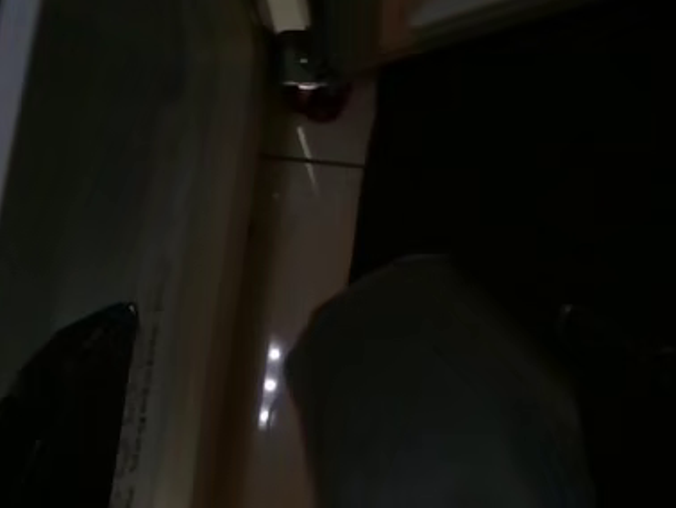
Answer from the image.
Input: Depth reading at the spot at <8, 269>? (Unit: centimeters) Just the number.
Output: 18.3
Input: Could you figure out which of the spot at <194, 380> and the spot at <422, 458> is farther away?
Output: spot at <194, 380>
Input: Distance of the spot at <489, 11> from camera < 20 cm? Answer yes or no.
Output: No
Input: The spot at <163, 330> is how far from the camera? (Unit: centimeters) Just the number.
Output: 35.8
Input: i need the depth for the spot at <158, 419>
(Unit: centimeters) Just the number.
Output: 35.7
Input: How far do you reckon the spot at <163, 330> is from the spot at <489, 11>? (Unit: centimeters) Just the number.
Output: 27.0
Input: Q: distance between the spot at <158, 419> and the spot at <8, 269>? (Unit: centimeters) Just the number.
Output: 19.1
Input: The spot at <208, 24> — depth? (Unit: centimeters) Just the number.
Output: 37.6
